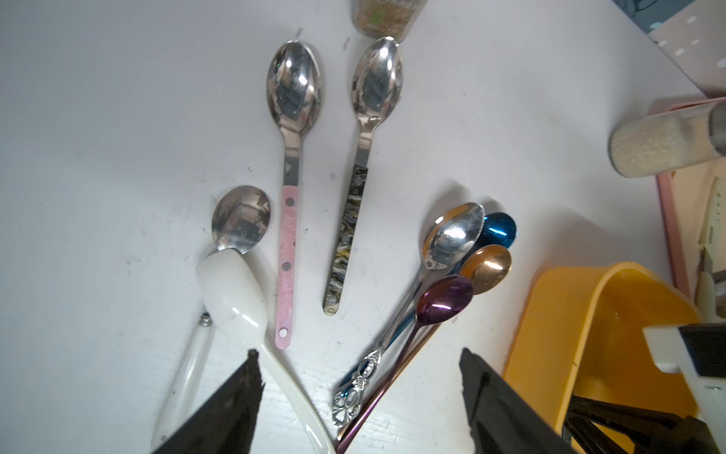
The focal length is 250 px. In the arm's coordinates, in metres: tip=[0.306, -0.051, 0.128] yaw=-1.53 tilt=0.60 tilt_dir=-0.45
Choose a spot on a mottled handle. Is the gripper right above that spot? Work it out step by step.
Mottled handle: at (331, 300)
Spot straight below the gripper: (317, 296)
Gap right in the picture ≈ 0.010 m
Gap up in the picture ≈ -0.001 m
Picture right, in the arm's axes = (cos(yaw), sin(yaw)) = (cos(-1.53), sin(-1.53)) = (0.041, -0.999)
Picture up, in the arm's axes = (-sin(yaw), cos(yaw)) = (0.999, 0.041)
Move = gap right × picture right + gap up × picture up = 0.010 × (0.041, -0.999) + (-0.001) × (0.999, 0.041) = (-0.001, -0.010) m
New position = tip + move = (0.306, -0.051) + (-0.001, -0.010) = (0.305, -0.061) m
Distance to move = √((-0.001)² + (-0.010)²) = 0.010 m
Lined up (within 0.02 m)? 0.010 < 0.02, so yes
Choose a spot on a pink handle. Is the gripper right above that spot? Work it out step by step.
Pink handle: at (288, 220)
Spot straight below the gripper: (317, 296)
Gap right in the picture ≈ -0.024 m
Gap up in the picture ≈ 0.058 m
Picture right, in the arm's axes = (cos(yaw), sin(yaw)) = (cos(-1.53), sin(-1.53)) = (0.041, -0.999)
Picture up, in the arm's axes = (-sin(yaw), cos(yaw)) = (0.999, 0.041)
Move = gap right × picture right + gap up × picture up = -0.024 × (0.041, -0.999) + 0.058 × (0.999, 0.041) = (0.057, 0.026) m
New position = tip + move = (0.306, -0.051) + (0.057, 0.026) = (0.363, -0.025) m
Distance to move = √(0.057² + 0.026²) = 0.063 m
Lined up (within 0.02 m)? 0.063 ≥ 0.02, so no
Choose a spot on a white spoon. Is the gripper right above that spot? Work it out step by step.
White spoon: at (233, 297)
Spot straight below the gripper: (317, 296)
Gap right in the picture ≈ -0.060 m
Gap up in the picture ≈ 0.007 m
Picture right, in the arm's axes = (cos(yaw), sin(yaw)) = (cos(-1.53), sin(-1.53)) = (0.041, -0.999)
Picture up, in the arm's axes = (-sin(yaw), cos(yaw)) = (0.999, 0.041)
Move = gap right × picture right + gap up × picture up = -0.060 × (0.041, -0.999) + 0.007 × (0.999, 0.041) = (0.005, 0.060) m
New position = tip + move = (0.306, -0.051) + (0.005, 0.060) = (0.311, 0.009) m
Distance to move = √(0.005² + 0.060²) = 0.060 m
Lined up (within 0.02 m)? 0.060 ≥ 0.02, so no
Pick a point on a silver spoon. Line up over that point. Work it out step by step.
Silver spoon: at (379, 71)
Spot straight below the gripper: (317, 296)
Gap right in the picture ≈ 0.044 m
Gap up in the picture ≈ 0.167 m
Picture right, in the arm's axes = (cos(yaw), sin(yaw)) = (cos(-1.53), sin(-1.53)) = (0.041, -0.999)
Picture up, in the arm's axes = (-sin(yaw), cos(yaw)) = (0.999, 0.041)
Move = gap right × picture right + gap up × picture up = 0.044 × (0.041, -0.999) + 0.167 × (0.999, 0.041) = (0.169, -0.037) m
New position = tip + move = (0.306, -0.051) + (0.169, -0.037) = (0.475, -0.088) m
Distance to move = √(0.169² + (-0.037)²) = 0.173 m
Lined up before moving (within 0.02 m)? 0.173 ≥ 0.02, so no
